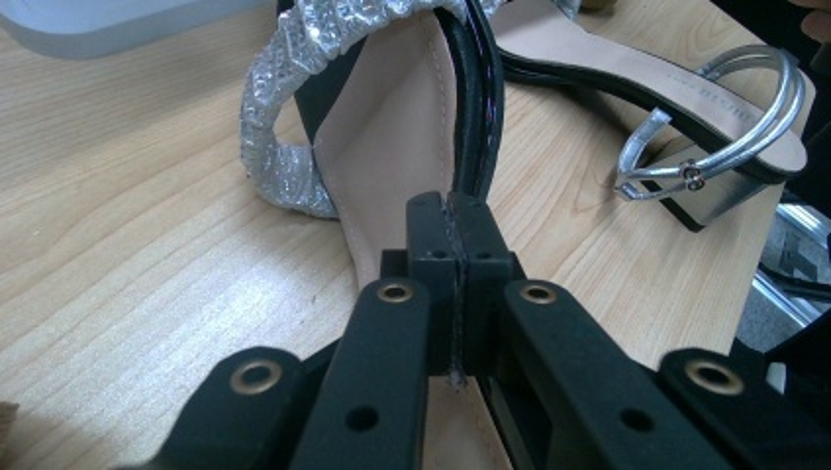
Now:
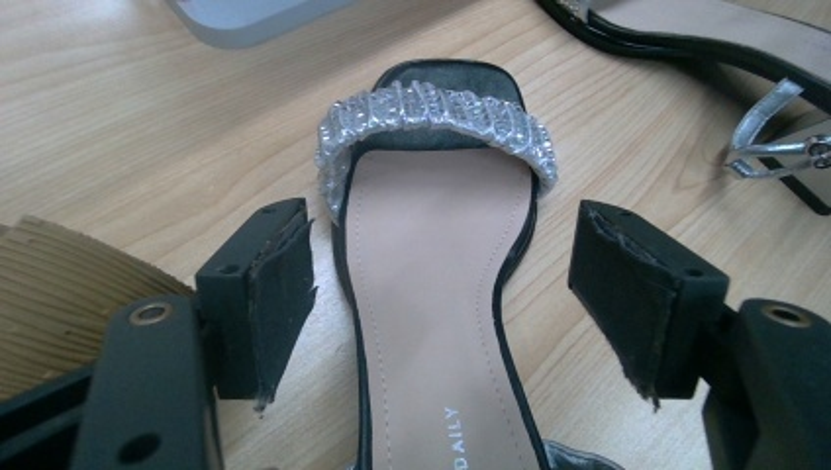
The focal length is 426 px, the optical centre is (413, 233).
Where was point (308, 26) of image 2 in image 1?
[176, 38]
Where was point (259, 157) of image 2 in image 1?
[108, 192]
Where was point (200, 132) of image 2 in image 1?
[22, 161]
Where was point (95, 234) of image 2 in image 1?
out of view
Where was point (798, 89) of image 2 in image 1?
[668, 117]
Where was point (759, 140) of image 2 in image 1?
[639, 163]
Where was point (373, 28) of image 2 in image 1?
[255, 44]
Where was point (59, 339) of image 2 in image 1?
out of view
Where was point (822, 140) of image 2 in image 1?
[693, 164]
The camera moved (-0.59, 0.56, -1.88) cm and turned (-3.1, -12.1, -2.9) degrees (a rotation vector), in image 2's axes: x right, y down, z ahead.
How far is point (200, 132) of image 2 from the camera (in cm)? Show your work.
Same point in image 1: (22, 161)
Lens distortion: small
Corrected for the turn = (22, 161) rotated by (3.1, 12.1, 2.9) degrees = (163, 134)
Parallax in x = 163 − 200 = -37 px
Pixels from centre = 163 − 413 = -250 px
Depth = (focal length × move right − pixels from centre × move ahead) / parallax = (426 × (-0.59) − (-250) × (-1.88)) / (-37) = (-251.34 − 470) / (-37) = -721.34 / (-37) = 19.5 cm
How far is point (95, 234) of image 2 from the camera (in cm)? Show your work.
Same point in image 1: out of view, so can't triangulate
Depth by eye ≈ 16.4 cm
